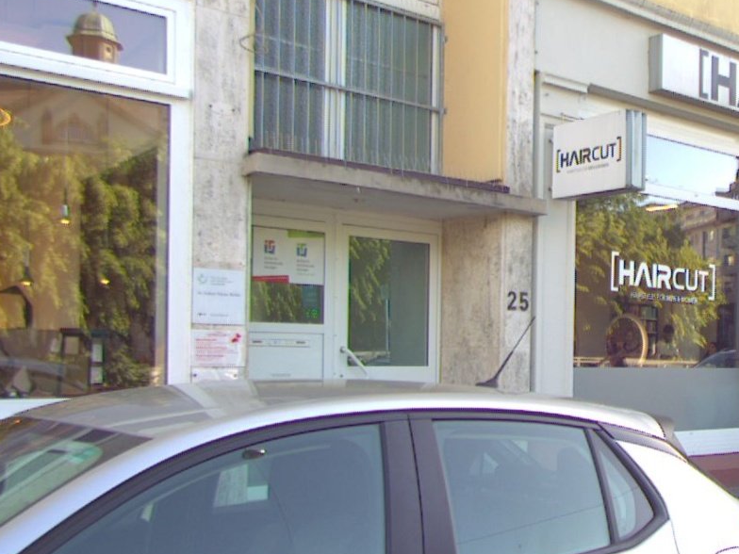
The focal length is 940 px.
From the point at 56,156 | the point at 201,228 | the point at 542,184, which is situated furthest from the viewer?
the point at 56,156

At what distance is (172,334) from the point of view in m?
6.36

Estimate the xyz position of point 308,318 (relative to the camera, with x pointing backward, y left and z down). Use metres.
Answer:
(-7.73, 0.46, 0.33)

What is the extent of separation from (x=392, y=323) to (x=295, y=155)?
2924 mm

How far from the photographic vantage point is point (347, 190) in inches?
289

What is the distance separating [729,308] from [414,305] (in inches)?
142

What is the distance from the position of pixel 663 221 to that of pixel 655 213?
0.86 ft

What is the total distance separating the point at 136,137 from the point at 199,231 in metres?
1.60

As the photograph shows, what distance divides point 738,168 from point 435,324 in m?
3.93

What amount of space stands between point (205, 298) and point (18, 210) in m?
5.44

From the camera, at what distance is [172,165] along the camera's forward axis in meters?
6.44

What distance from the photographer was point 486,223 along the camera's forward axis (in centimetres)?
790

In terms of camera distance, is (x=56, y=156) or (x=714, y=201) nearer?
(x=714, y=201)

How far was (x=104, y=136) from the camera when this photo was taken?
840cm

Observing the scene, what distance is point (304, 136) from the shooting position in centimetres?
783

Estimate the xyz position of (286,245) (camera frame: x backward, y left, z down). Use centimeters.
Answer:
(-769, 63, -23)

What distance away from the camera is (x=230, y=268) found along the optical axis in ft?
21.4

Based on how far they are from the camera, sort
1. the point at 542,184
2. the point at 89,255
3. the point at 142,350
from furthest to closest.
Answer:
the point at 89,255 > the point at 542,184 > the point at 142,350

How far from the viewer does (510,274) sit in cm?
769

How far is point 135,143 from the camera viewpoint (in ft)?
25.2

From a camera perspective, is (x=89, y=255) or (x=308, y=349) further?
(x=89, y=255)

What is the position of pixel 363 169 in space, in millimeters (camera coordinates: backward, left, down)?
(-6802, 21, -724)

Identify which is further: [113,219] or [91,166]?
[91,166]
